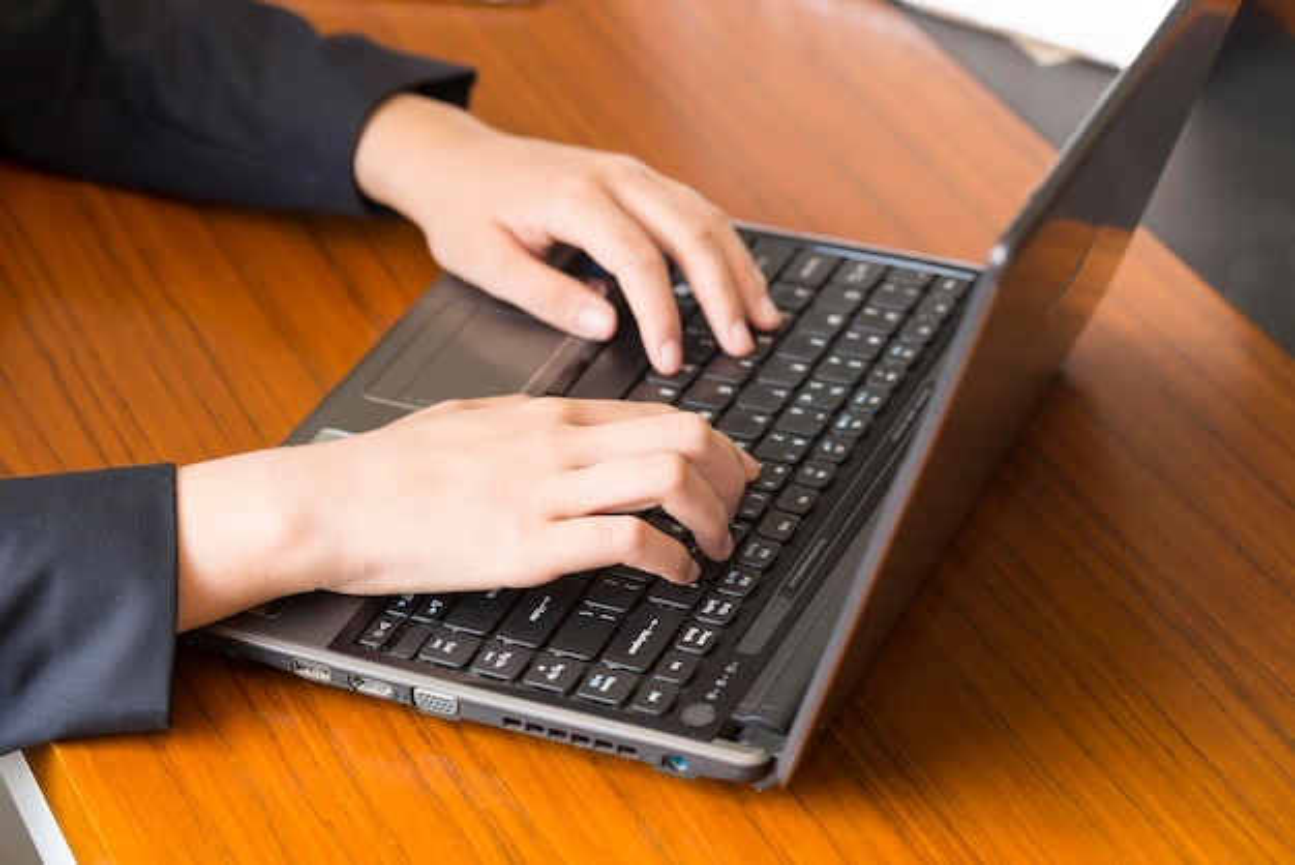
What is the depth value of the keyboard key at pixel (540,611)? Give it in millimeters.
1005
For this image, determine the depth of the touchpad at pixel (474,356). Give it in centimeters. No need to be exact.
115
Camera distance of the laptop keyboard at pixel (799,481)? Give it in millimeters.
1070
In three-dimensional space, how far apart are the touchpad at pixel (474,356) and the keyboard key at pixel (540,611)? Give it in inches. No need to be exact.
7
